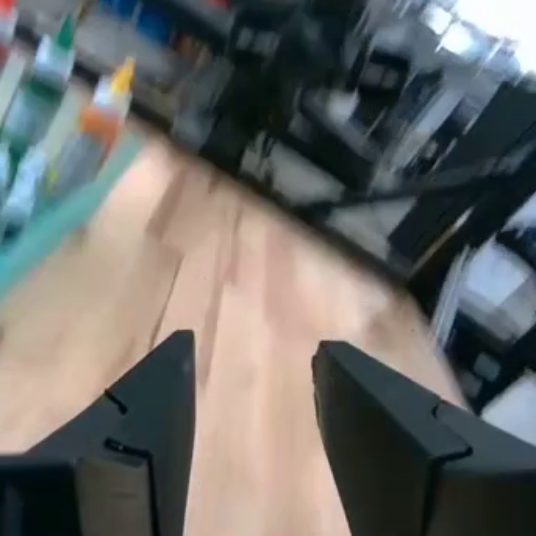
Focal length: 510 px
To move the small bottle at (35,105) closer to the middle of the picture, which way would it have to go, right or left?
right
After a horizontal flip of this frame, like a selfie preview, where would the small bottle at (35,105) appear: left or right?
right
